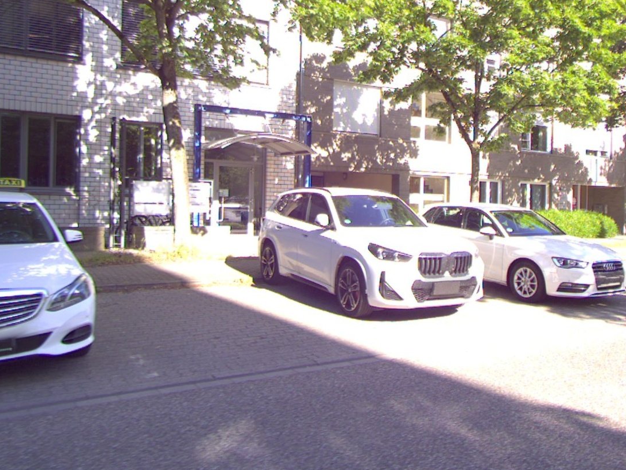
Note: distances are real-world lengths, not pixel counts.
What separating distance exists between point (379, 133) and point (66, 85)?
10456 millimetres

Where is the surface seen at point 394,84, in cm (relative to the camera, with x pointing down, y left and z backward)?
(-436, -248, -1685)

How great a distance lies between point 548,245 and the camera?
844 centimetres

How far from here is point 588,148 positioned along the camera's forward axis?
93.9 ft

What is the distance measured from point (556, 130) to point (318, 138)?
12.6m

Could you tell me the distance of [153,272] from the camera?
9.52 m

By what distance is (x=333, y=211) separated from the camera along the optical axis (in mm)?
8090

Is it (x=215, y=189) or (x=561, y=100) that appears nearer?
(x=561, y=100)

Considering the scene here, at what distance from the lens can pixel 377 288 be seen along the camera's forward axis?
6.96m

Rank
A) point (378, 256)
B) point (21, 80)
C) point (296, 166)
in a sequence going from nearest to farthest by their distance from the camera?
point (378, 256), point (21, 80), point (296, 166)

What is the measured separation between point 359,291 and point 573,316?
2.92m

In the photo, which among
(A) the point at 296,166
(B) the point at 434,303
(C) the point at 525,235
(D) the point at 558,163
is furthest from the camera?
(D) the point at 558,163

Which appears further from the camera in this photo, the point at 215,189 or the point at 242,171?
the point at 242,171

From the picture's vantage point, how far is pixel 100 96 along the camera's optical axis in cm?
1603

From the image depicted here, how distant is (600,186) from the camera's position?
28.8m

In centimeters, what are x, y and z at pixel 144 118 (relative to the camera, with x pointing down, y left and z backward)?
(-333, 499, -1689)

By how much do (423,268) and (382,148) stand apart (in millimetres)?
14185

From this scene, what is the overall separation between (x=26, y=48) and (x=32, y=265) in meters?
12.7

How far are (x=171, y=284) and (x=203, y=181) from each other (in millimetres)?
6125

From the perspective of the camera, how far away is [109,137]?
44.3 ft

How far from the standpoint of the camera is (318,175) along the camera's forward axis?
2606 cm

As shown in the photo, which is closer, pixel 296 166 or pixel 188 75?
pixel 188 75

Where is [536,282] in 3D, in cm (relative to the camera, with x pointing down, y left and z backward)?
(69, -337, -849)
